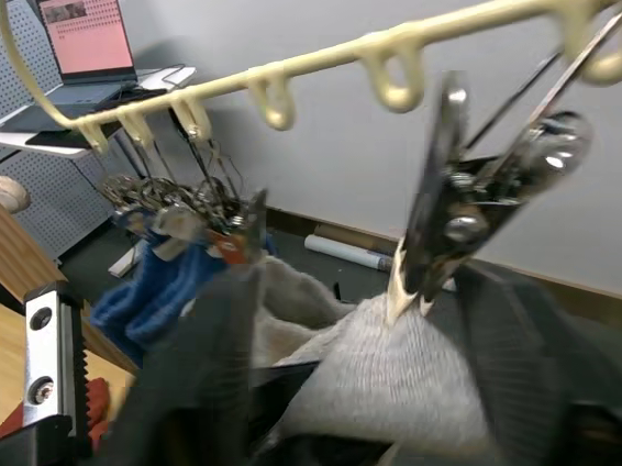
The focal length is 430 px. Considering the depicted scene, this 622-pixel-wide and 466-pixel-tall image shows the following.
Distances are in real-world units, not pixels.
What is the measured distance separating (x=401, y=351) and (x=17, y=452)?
0.087 m

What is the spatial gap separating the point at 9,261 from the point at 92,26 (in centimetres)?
88.5

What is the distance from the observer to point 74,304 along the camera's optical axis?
12.2 centimetres

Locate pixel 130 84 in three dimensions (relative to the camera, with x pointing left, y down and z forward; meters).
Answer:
(0.464, -0.383, 1.100)

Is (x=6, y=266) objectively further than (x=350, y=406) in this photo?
Yes

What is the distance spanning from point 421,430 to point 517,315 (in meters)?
0.034

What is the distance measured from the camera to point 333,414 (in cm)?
9.6

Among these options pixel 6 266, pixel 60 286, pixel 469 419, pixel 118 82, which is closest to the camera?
pixel 469 419

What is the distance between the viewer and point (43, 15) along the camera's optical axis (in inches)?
45.54

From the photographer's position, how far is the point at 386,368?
0.093 meters

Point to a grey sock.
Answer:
[390,377]

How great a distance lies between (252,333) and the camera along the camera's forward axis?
8.9 centimetres

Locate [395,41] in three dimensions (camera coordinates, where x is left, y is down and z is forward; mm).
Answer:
(-19, -44, 97)

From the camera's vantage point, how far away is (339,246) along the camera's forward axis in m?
1.258

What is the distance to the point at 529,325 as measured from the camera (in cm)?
7.0

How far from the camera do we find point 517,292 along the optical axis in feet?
0.252

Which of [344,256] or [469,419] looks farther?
[344,256]

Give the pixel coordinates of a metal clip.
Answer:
(456,223)

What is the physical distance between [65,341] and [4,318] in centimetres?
49.0
